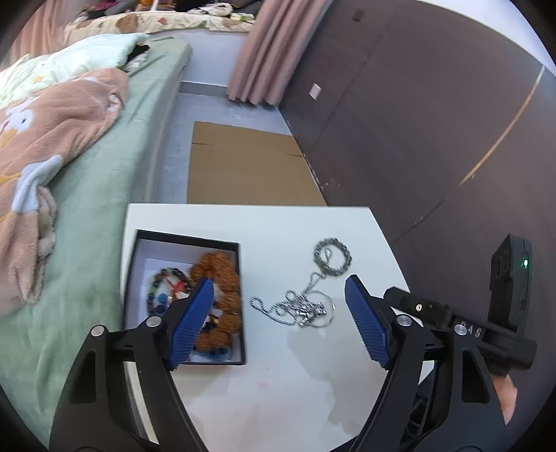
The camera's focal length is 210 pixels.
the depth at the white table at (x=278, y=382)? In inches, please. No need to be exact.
7 inches

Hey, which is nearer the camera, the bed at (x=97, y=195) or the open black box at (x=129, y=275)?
the open black box

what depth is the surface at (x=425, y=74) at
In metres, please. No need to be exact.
0.53 metres

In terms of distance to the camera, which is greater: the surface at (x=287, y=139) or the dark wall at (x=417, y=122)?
the surface at (x=287, y=139)

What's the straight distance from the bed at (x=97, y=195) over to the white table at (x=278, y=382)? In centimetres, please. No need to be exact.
34 centimetres

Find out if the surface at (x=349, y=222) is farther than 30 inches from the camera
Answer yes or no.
no

